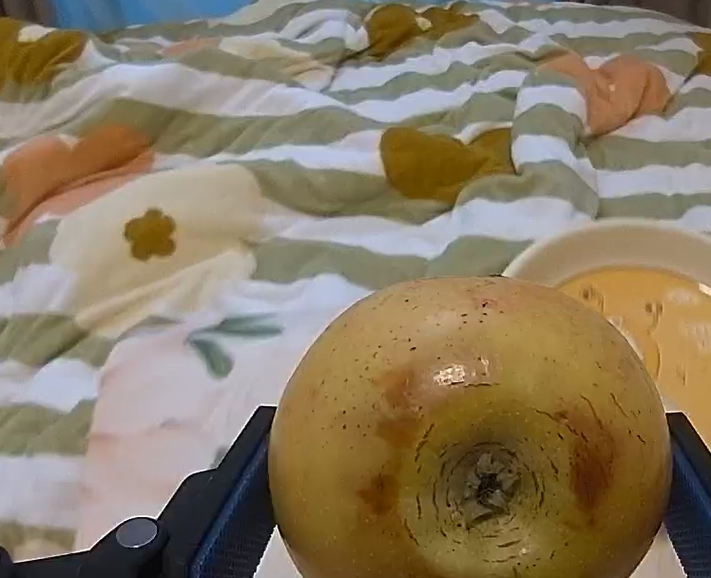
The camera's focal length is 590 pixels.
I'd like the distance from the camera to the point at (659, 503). 0.075m
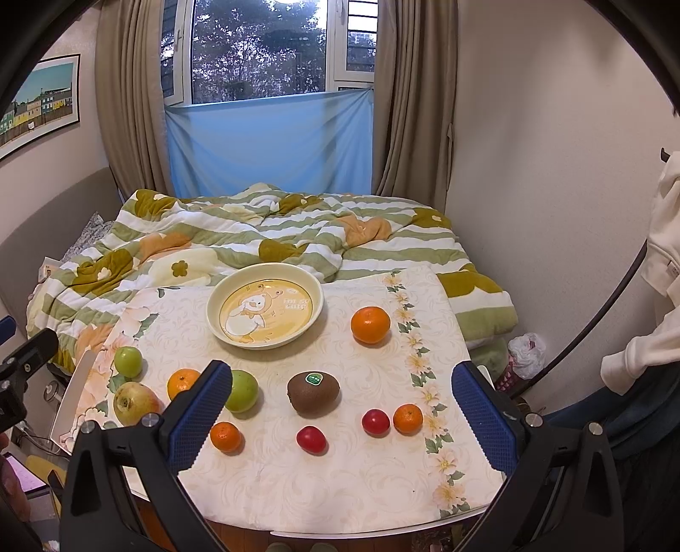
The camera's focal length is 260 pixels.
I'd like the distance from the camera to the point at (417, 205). 1.283m
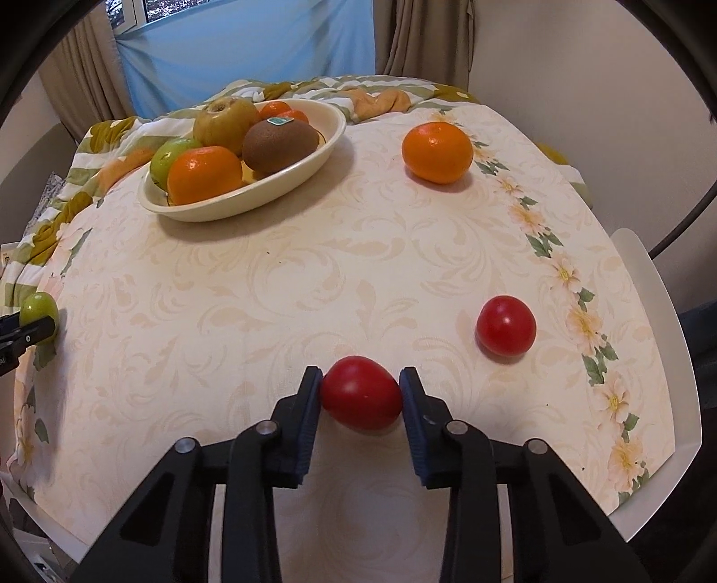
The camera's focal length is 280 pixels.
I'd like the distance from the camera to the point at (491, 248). 0.171m
